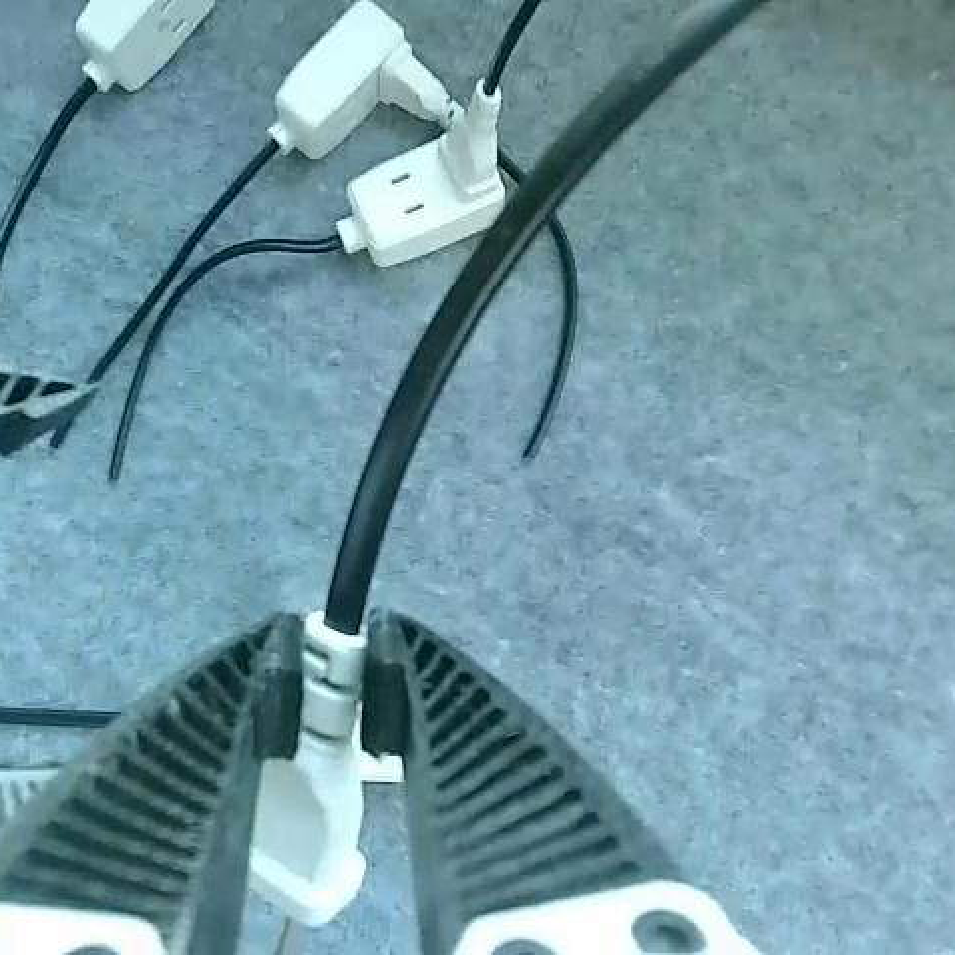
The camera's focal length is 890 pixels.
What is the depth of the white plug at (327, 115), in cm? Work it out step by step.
Actual span ≈ 5.5 cm
Edges: (280, 149), (413, 54)
Span in pixels = √((413 − 280)² + (149 − 54)²) = 163 px
Distance = focal length × actual span / span in pixels = 890 × 5.5 / 163 = 30.0 cm
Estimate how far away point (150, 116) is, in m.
0.335
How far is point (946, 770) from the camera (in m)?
0.276
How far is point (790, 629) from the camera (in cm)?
28.7
